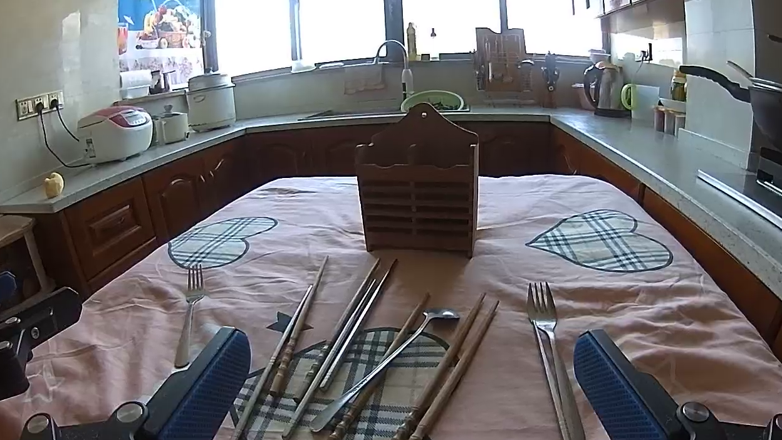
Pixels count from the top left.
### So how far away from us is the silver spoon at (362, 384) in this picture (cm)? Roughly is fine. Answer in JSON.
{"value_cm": 26}

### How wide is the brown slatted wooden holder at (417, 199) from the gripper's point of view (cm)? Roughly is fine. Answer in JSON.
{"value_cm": 14}

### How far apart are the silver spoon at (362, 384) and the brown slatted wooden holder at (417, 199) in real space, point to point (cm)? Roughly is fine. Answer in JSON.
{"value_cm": 24}

